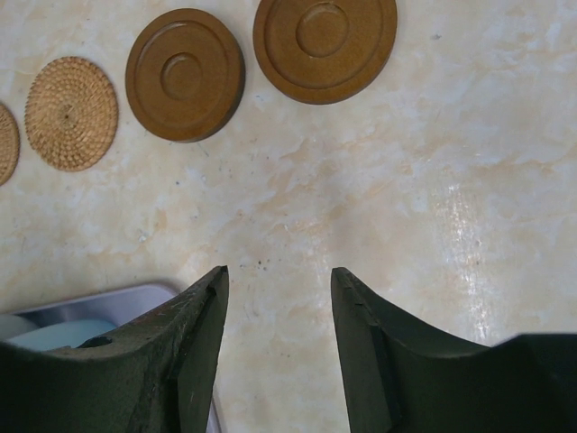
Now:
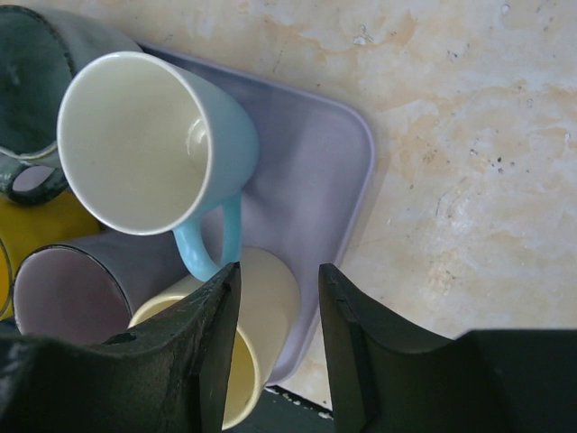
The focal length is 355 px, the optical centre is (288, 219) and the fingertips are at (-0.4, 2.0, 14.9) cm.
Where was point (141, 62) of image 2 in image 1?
out of view
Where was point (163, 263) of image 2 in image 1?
out of view
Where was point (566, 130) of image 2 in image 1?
[282, 223]
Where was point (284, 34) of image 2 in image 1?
[102, 258]
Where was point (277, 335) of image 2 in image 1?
out of view
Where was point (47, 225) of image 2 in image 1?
out of view
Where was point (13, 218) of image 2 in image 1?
out of view
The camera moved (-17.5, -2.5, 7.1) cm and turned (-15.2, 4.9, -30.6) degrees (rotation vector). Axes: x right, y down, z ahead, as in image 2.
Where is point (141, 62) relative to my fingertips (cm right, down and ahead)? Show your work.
In image 1: out of view, so can't triangulate
Depth: about 15.5 cm
Right of the camera = (x - centre x) * depth / focal length = (141 - 288) * 15.5 / 355 = -6.4 cm
Down from the camera = (y - centre y) * depth / focal length = (62 - 219) * 15.5 / 355 = -6.9 cm
Offset = (right, down, depth) - fingertips = (-6.4, -6.9, 15.5) - (-0.4, 2.0, 14.9) = (-6.0, -8.9, 0.6) cm
Is that point where the fingertips would close? no
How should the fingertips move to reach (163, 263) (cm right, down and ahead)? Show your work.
In image 1: out of view, so can't triangulate
Depth: about 24.2 cm
Right of the camera = (x - centre x) * depth / focal length = (163 - 288) * 24.2 / 355 = -8.5 cm
Down from the camera = (y - centre y) * depth / focal length = (263 - 219) * 24.2 / 355 = 3.0 cm
Offset = (right, down, depth) - fingertips = (-8.5, 3.0, 24.2) - (-0.4, 2.0, 14.9) = (-8.1, 1.0, 9.3) cm
Is that point where the fingertips would close? no
